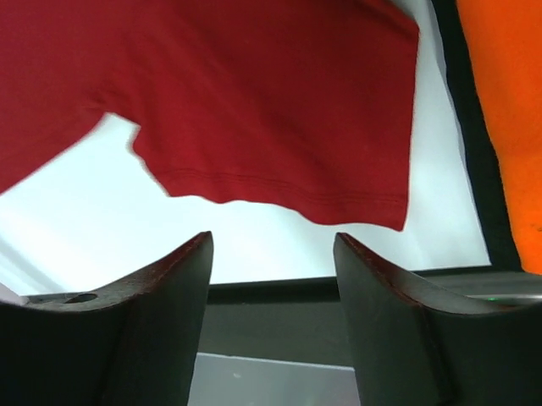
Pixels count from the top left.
direct distance the spot at pixel 131,229–the spot at pixel 400,166 (m): 0.282
direct distance the spot at pixel 63,226–the spot at pixel 120,158 (m): 0.197
direct distance the spot at pixel 34,263–the spot at pixel 381,352 (m): 0.632
nearer of the spot at pixel 131,229 and the spot at pixel 381,352: spot at pixel 381,352
